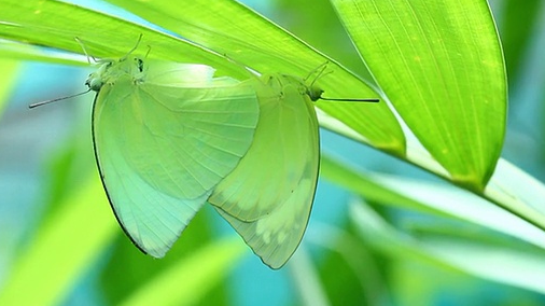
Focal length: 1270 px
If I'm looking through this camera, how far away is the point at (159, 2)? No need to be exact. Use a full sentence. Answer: From the lens, the point at (159, 2) is about 8 in away.
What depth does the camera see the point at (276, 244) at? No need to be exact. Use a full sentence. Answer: The point at (276, 244) appears at a camera distance of 10 in.
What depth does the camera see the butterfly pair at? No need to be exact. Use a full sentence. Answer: The distance between the lens and the butterfly pair is 9 in.
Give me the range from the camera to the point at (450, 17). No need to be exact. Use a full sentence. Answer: The point at (450, 17) lies at roughly 8 in from the camera.
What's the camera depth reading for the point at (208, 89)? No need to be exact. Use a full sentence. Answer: The point at (208, 89) lies at roughly 9 in from the camera.
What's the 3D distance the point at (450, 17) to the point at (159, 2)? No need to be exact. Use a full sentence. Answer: The actual distance between the point at (450, 17) and the point at (159, 2) is close to 2 in.
